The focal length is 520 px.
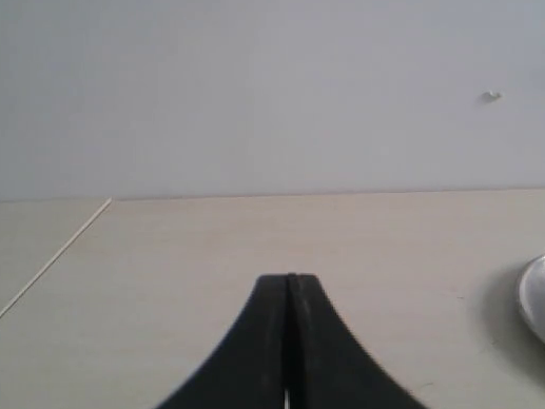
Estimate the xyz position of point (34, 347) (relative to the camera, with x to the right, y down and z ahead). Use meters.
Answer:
(-0.211, 0.126, 0.479)

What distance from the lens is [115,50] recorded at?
64.0cm

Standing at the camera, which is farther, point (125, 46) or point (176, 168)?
point (176, 168)

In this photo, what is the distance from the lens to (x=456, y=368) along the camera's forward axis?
15.93 inches

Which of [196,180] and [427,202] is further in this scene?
[196,180]

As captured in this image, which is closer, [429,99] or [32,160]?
[429,99]

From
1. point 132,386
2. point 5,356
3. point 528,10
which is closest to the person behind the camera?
point 132,386

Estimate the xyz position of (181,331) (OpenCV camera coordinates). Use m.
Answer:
(-0.081, 0.113, 0.477)

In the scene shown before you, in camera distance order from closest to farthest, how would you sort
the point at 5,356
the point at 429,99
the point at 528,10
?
the point at 5,356 < the point at 528,10 < the point at 429,99

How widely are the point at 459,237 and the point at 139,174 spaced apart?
42.9 centimetres

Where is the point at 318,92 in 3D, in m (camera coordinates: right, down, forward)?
(0.058, -0.140, 0.638)

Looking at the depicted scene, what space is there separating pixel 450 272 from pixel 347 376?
47.2cm

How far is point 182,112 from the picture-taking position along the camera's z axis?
2.207 feet

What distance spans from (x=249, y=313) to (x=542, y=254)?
514 mm

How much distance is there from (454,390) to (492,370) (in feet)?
0.122

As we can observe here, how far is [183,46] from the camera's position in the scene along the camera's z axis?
0.627 meters

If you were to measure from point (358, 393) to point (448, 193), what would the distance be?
25.41 inches

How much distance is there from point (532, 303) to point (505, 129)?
0.892 ft

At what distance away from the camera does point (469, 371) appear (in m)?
0.401

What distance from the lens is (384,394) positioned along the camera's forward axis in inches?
2.86

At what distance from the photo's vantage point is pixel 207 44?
2.041ft

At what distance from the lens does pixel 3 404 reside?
42.0cm

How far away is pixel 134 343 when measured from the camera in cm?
47.0
